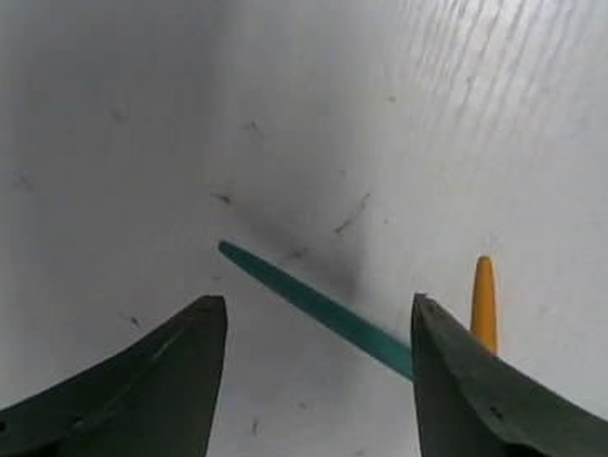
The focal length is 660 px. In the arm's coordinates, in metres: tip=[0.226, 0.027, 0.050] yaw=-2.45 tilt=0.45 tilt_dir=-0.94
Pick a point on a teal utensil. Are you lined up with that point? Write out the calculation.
Teal utensil: pixel (330, 314)
Where the gripper would land: (317, 227)
Error right in the image ~ 0.003 m
Error up in the image ~ -0.029 m
Image right, in the arm's axes = (cos(yaw), sin(yaw)) = (cos(-2.45), sin(-2.45)) = (-0.770, -0.638)
Image up, in the arm's axes = (-sin(yaw), cos(yaw)) = (0.638, -0.770)
Move = error right * image right + error up * image up = 0.003 * (-0.770, -0.638) + (-0.029) * (0.638, -0.770) = (-0.021, 0.020) m
Target = tip + move = (0.226, 0.027) + (-0.021, 0.020) = (0.205, 0.047) m
Length of the move = sqrt((-0.021)**2 + 0.020**2) = 0.029 m
Lined up (within 0.02 m)? 0.029 >= 0.02, so no
